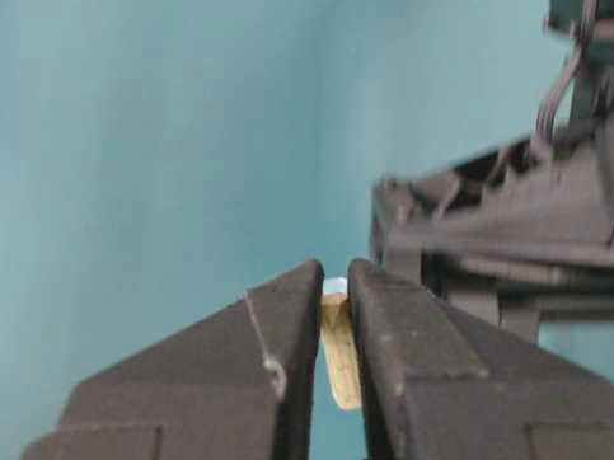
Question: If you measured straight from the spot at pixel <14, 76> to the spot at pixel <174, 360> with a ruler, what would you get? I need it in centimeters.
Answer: 40.0 cm

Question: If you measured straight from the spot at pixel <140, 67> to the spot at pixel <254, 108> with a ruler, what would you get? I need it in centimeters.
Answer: 6.8 cm

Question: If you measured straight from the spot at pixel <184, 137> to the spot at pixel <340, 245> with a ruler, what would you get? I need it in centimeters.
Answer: 10.2 cm

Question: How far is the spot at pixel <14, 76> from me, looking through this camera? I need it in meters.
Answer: 0.453 m

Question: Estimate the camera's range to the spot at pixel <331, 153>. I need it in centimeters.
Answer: 42.6 cm

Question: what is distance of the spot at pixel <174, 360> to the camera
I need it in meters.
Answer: 0.092 m

